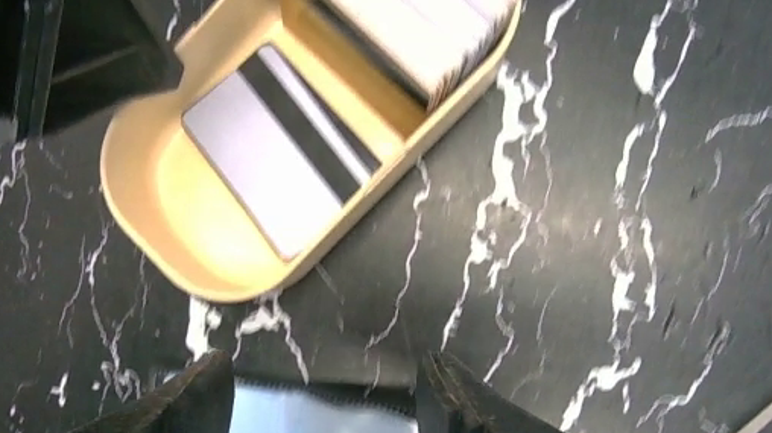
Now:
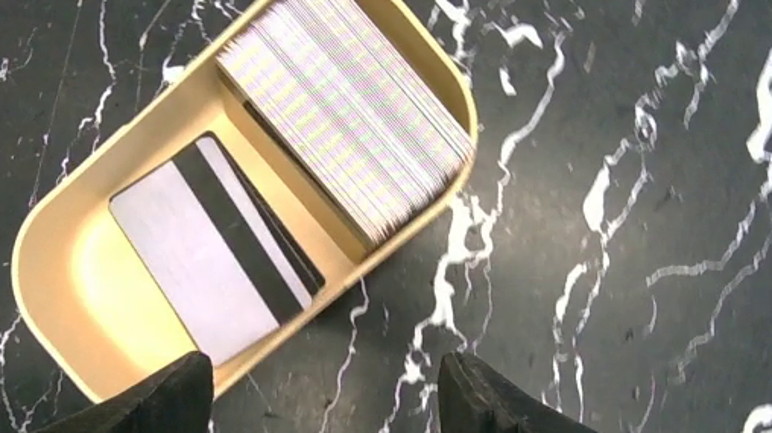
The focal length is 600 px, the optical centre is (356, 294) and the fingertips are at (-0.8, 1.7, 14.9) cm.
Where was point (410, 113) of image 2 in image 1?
out of view
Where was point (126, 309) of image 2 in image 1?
[202, 216]
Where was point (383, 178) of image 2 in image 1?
[433, 31]
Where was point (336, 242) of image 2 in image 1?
[391, 121]
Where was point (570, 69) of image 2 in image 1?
out of view
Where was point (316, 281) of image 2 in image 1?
[374, 164]
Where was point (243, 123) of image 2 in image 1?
[299, 24]
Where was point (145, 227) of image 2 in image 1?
[215, 136]
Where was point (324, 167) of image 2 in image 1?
[376, 29]
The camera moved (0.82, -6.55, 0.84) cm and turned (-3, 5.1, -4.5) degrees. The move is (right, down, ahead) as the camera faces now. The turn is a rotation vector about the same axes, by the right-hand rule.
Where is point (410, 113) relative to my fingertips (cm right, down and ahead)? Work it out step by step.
Match in image 1: out of view, so can't triangulate
Estimated depth: about 20.3 cm
Right of the camera = (x - centre x) * depth / focal length = (410 - 356) * 20.3 / 600 = 1.8 cm
Down from the camera = (y - centre y) * depth / focal length = (113 - 294) * 20.3 / 600 = -6.1 cm
Offset = (right, down, depth) - fingertips = (1.8, -6.1, 20.3) - (-0.8, 1.7, 14.9) = (2.6, -7.8, 5.4) cm
Between the fingers? no
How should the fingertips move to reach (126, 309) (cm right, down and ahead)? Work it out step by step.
Match in image 1: (202, 216)
Lens distortion: small
Corrected for the turn = (202, 216) rotated by (3, -5.1, 4.5) degrees = (150, 167)
Shift in y = 167 - 309 = -142 px
Pixels from centre = 167 - 294 = -127 px
Depth = (focal length * move down - pixels from centre * move ahead) / shift = (600 * (-6.55) - (-127) * 0.84) / (-142) = (-3930 - (-106.68)) / (-142) = -3823.32 / (-142) = 26.9 cm
Right of the camera = (x - centre x) * depth / focal length = (126 - 356) * 26.9 / 600 = -10.3 cm
Down from the camera = (y - centre y) * depth / focal length = (309 - 294) * 26.9 / 600 = 0.7 cm
Offset = (right, down, depth) - fingertips = (-10.3, 0.7, 26.9) - (-0.8, 1.7, 14.9) = (-9.5, -1.0, 12.0) cm
Between the fingers? no
